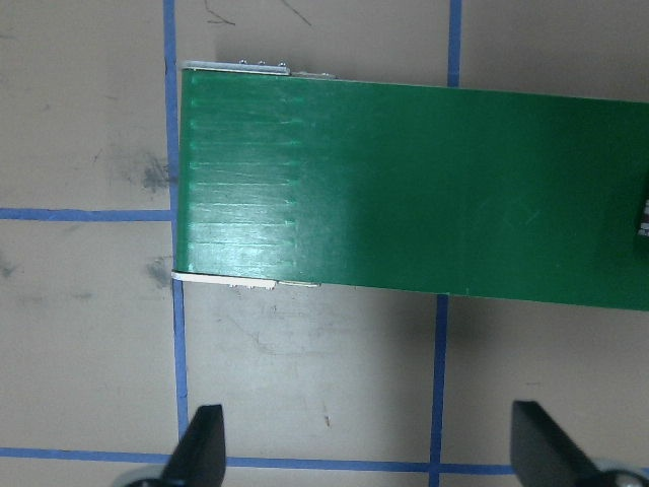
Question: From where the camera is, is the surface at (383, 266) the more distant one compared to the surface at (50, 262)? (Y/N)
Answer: N

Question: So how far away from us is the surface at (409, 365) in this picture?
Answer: 434 mm, roughly.

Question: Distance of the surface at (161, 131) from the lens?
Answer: Roughly 414 mm from the viewpoint.

